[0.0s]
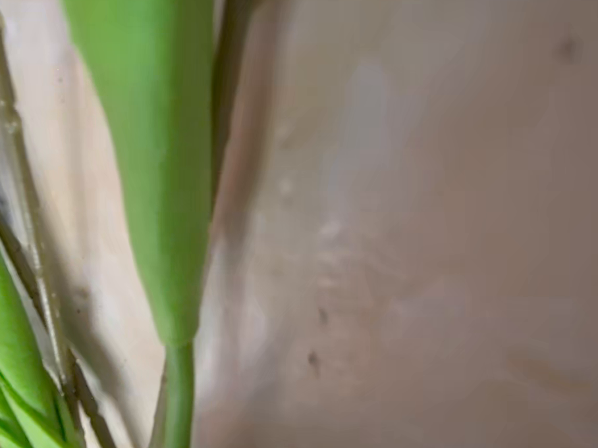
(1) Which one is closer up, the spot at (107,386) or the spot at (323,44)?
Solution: The spot at (323,44).
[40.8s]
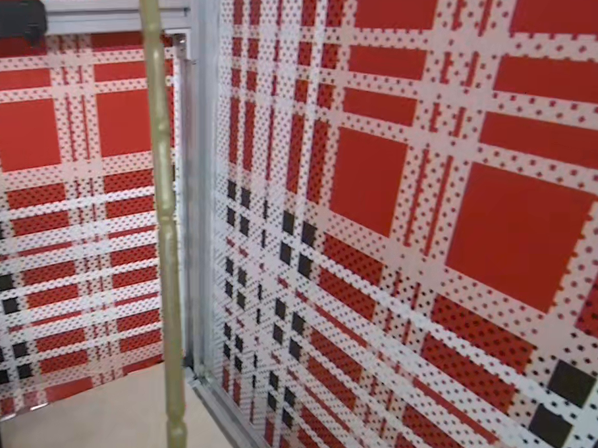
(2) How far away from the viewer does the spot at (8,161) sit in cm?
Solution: Roughly 43.5 cm.
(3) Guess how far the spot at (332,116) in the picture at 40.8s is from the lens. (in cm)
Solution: Roughly 41.5 cm.
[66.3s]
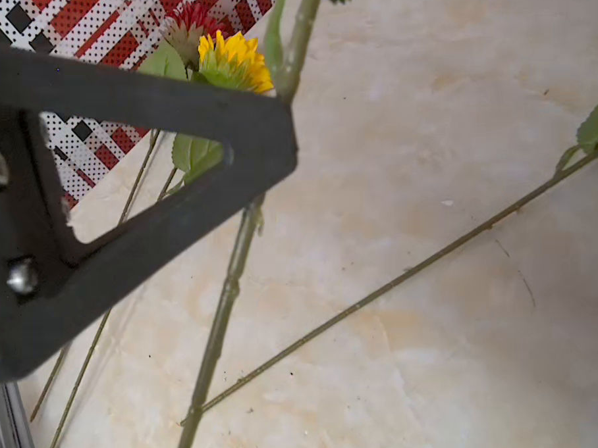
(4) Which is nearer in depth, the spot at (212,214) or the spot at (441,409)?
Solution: The spot at (212,214).
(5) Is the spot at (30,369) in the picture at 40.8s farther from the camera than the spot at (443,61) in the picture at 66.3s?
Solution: Yes.
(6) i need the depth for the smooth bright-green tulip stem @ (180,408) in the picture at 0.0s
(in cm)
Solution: Roughly 7.9 cm.
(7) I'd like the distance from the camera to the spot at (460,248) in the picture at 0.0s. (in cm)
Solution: Roughly 5.8 cm.
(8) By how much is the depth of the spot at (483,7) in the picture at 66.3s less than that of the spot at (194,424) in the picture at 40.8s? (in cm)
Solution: 9.7 cm.
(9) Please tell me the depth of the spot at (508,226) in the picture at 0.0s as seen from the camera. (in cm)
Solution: Roughly 5.5 cm.
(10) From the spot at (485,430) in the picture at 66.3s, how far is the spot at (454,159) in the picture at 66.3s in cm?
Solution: Roughly 18.3 cm.
